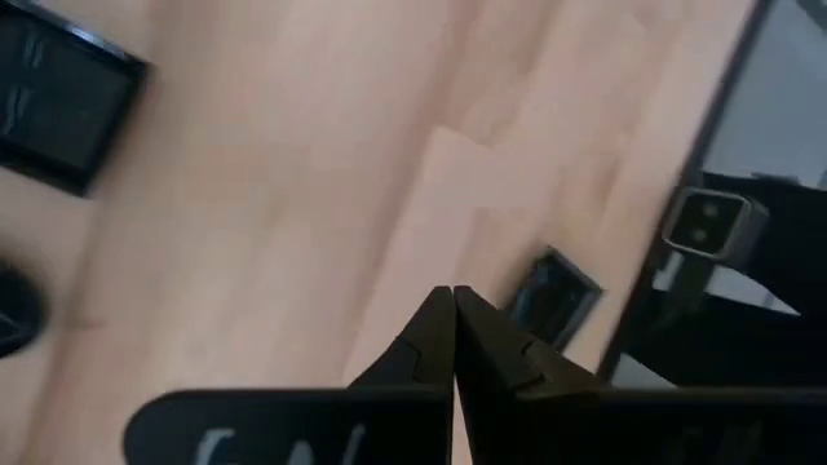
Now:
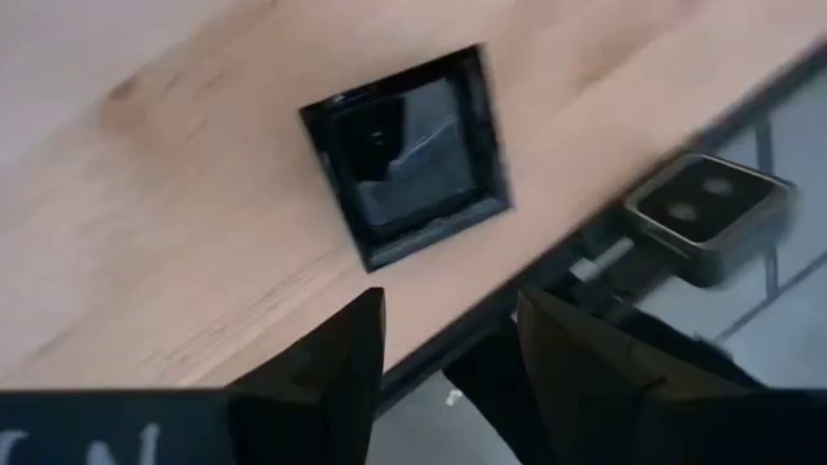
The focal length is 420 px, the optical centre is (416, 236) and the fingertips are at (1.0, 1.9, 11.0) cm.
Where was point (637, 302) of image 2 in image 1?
[705, 289]
